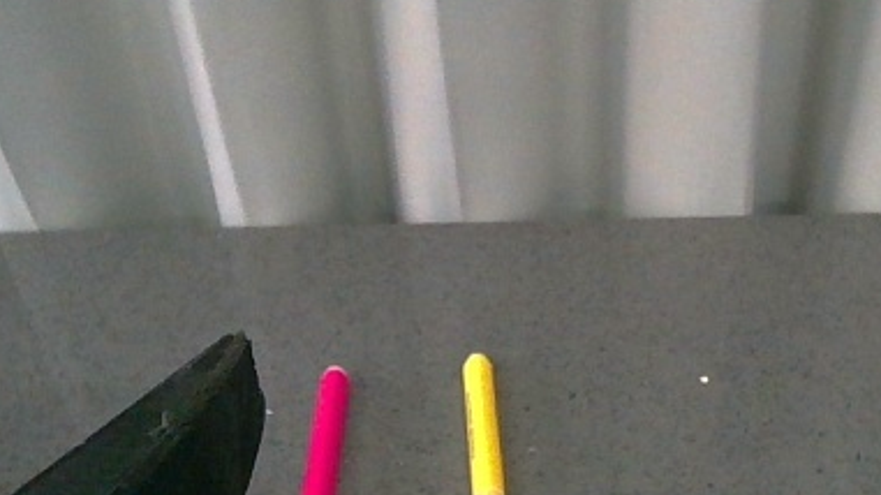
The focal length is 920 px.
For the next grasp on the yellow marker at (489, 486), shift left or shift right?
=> left
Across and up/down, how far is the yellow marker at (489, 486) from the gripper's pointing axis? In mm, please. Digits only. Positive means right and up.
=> [-38, -288]
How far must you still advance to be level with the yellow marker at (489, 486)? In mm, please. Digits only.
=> 229
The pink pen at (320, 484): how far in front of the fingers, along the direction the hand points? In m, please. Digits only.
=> 0.230
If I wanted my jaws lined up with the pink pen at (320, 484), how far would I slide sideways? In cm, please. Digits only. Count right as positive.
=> -11.9
